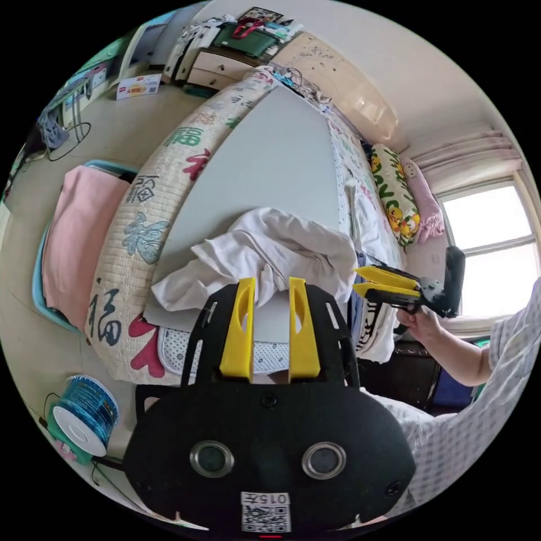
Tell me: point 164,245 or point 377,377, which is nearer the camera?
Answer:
Comparing point 164,245 with point 377,377, the nearer to the camera is point 164,245.
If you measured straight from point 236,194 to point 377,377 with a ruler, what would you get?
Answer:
The actual distance between point 236,194 and point 377,377 is close to 1536 millimeters.
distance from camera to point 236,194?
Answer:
Along the camera's viewing axis, point 236,194 is 346 millimeters out.
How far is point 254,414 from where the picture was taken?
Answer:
In camera coordinates, point 254,414 has a depth of 41 millimeters.
